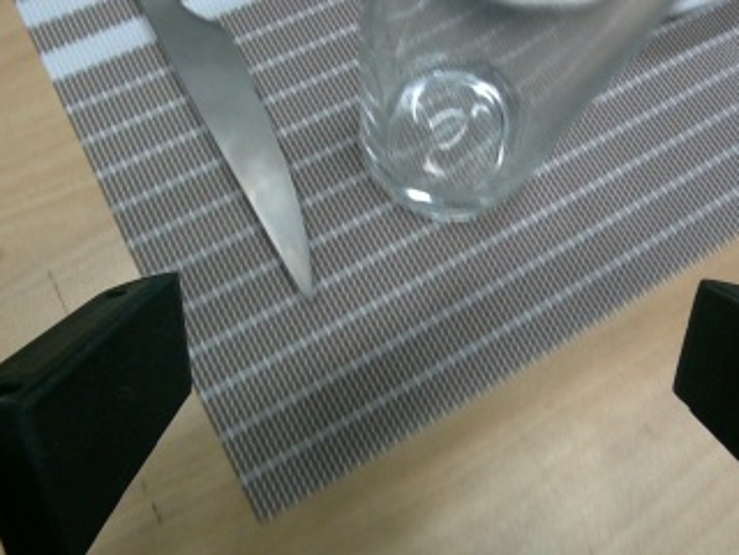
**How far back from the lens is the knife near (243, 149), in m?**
It's 0.158 m away.

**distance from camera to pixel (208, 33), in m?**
Maybe 0.169 m.

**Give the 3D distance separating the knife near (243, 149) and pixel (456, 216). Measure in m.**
Roughly 0.070 m.

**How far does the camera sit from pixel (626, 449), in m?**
I'd estimate 0.144 m.

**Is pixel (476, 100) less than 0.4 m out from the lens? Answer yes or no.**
yes

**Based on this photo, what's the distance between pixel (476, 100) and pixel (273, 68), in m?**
Straight line: 0.069 m.

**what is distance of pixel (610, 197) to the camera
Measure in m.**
I'd estimate 0.162 m.

